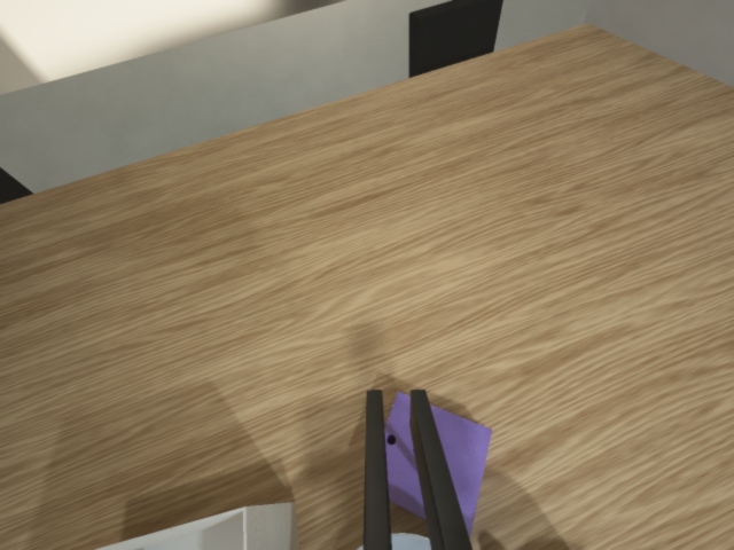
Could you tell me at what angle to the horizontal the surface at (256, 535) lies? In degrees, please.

90

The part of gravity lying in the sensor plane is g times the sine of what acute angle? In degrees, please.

34

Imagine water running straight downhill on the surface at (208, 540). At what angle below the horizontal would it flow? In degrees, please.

0

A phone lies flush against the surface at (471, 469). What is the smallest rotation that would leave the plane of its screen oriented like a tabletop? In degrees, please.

0

